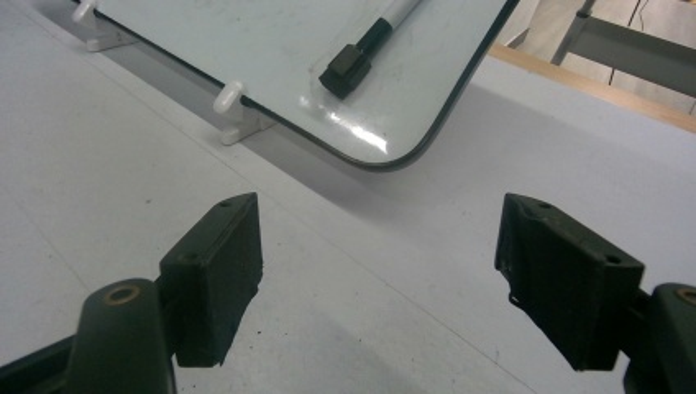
For the log: distance between the surface at (342, 133) and the surface at (489, 237)? I need it in mm. No need to be exact. Number only. 101
For the log: distance between the surface at (122, 100) and the surface at (164, 112)? I need it in mm. No need to be exact. Number only. 34
For the log: distance between the surface at (391, 45) and the surface at (603, 337)? I need it in mm. No need to be exact. Number only. 165
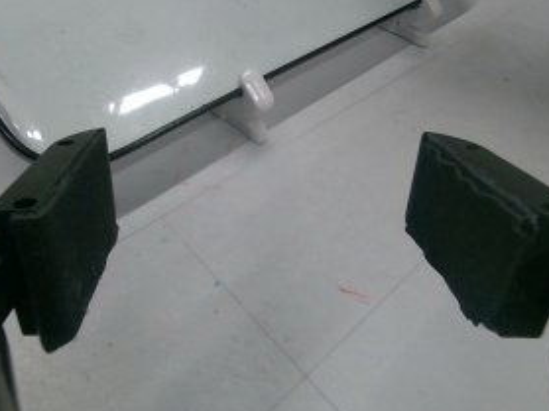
For the log: distance between the surface at (467, 231) and the surface at (239, 56)? I need it in mm. No need to be exact. Number only. 158
For the log: distance between the surface at (24, 295) and the surface at (467, 347)? I need it in mm. No need to be exact. Number only. 164
For the log: distance between the surface at (528, 6) and the surface at (542, 124)? I need it in mm. No need to be exact. Number only. 177
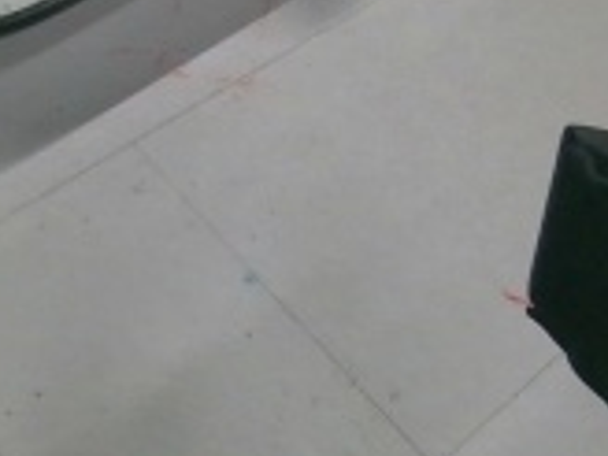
For the log: distance between the surface at (365, 12) and the surface at (391, 50)? I need it in mm. No need to be exact. Number only. 14
For the log: distance between the surface at (12, 105) and the surface at (413, 68)? I need it in mm. No need to be exact. Number only. 97
For the log: distance between the surface at (261, 135) and the surface at (50, 239)? I need it in mm. No need to be exact. Number only. 54
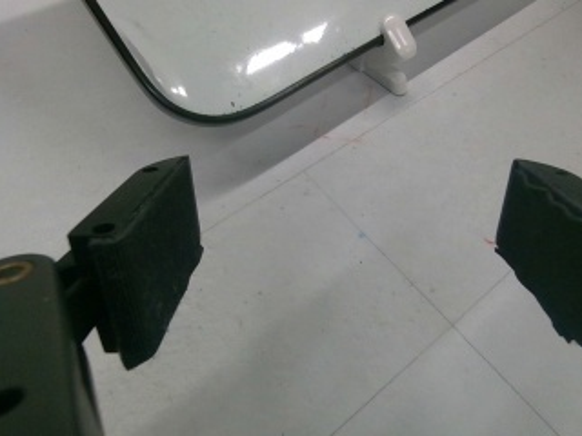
For the log: distance between the surface at (490, 277) and the surface at (128, 351)? I need it in mm. No need to be exact. Number only. 132
For the log: distance between the surface at (524, 406) and the surface at (39, 137)? I need it in mm. No need to be exact. Number only. 247
For the log: distance between the surface at (59, 117) and the surface at (255, 240)? I need it in mm. No need to be exact. Number only. 134
